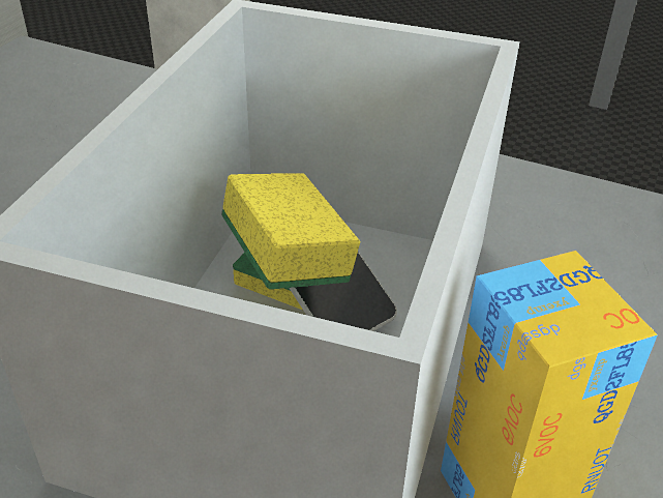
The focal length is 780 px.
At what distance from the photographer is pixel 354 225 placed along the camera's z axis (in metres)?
0.813

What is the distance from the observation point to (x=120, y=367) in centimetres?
45.6

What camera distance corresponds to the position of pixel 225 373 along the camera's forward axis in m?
0.429

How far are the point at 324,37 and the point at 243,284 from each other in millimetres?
236

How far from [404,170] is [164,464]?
37.3 centimetres

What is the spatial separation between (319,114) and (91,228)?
0.284 m

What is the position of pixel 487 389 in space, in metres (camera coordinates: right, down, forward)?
(0.096, 0.087, 0.483)

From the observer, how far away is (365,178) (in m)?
0.775

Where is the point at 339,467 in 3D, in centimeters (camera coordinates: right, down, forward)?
(0.5, 12.5, 45.0)

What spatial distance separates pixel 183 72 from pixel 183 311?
274 mm

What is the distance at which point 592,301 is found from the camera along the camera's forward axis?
0.447 meters

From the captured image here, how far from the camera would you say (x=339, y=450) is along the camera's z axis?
0.440 meters

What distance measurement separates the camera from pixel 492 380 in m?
0.474

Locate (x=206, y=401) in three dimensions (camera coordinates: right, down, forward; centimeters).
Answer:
(-7.2, 8.7, 45.1)

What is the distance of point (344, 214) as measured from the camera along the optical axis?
0.811 metres

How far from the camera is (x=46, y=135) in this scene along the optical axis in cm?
94.1
